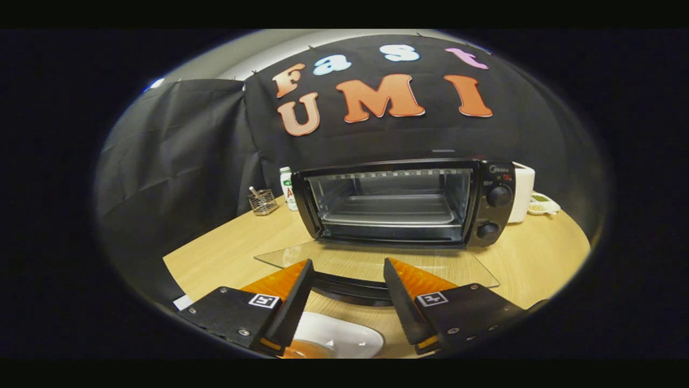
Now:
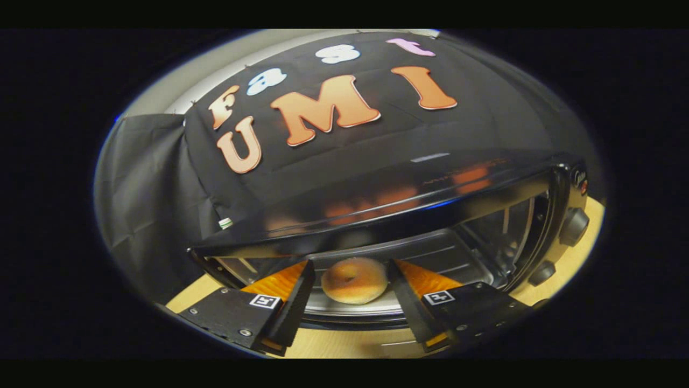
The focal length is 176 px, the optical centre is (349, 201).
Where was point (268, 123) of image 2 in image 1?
[330, 100]
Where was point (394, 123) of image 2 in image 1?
[434, 120]
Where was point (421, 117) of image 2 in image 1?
[457, 120]
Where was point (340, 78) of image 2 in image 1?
[399, 76]
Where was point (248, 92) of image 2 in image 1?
[315, 72]
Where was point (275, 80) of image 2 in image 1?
[340, 65]
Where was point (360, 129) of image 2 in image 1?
[406, 119]
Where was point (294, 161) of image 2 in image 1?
[344, 133]
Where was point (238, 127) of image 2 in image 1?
[302, 99]
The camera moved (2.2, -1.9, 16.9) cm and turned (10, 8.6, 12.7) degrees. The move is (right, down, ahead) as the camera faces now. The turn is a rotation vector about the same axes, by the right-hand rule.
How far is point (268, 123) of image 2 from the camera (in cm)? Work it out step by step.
In image 1: (330, 100)
Lens distortion: too large to triangulate
Depth by eye ≈ 62.0 cm
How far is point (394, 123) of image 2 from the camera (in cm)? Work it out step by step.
In image 1: (434, 120)
Lens distortion: too large to triangulate
Depth by eye ≈ 54.9 cm
